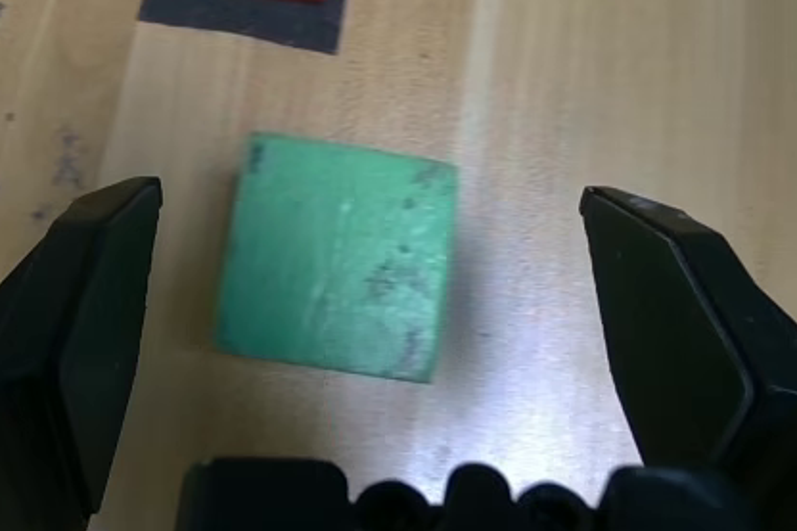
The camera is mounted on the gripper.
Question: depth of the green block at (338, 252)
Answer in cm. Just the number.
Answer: 13.7

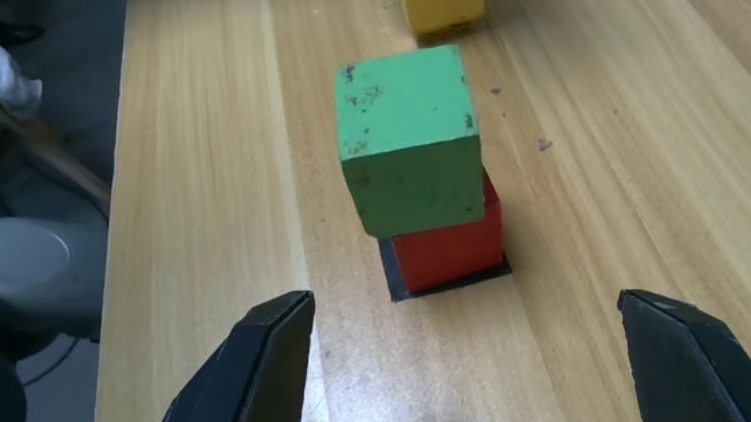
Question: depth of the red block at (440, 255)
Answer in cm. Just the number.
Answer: 20.0

